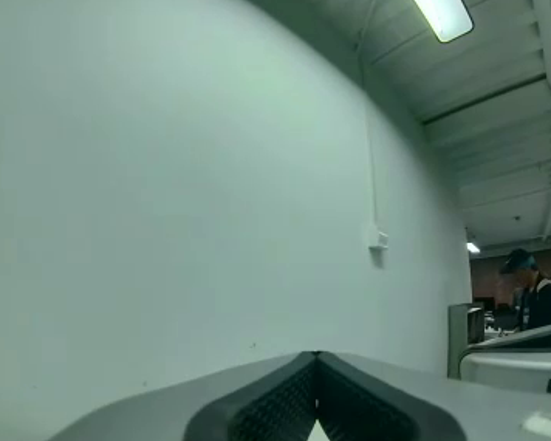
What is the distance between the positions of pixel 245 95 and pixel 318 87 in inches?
15.64

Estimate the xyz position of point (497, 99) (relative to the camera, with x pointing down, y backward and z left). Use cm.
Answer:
(-100.8, -123.9, -169.3)

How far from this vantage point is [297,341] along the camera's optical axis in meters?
0.57

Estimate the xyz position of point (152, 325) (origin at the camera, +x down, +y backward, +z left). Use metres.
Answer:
(0.196, -0.404, 0.240)

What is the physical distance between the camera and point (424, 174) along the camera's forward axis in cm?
148.4

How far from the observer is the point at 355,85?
3.693 feet

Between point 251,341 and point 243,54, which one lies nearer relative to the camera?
point 251,341

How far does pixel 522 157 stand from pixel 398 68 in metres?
1.91

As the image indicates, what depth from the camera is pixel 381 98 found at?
1308 millimetres

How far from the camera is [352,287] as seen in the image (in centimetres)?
74.2

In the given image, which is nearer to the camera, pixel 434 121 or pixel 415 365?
pixel 415 365

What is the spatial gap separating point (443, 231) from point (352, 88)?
123.1 cm

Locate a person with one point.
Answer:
[523, 294]

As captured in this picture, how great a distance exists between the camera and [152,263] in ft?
1.43

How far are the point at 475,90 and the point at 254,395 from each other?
2.21m

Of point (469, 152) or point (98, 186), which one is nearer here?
point (98, 186)

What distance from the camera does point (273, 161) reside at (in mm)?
672

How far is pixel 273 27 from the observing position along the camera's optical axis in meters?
0.84
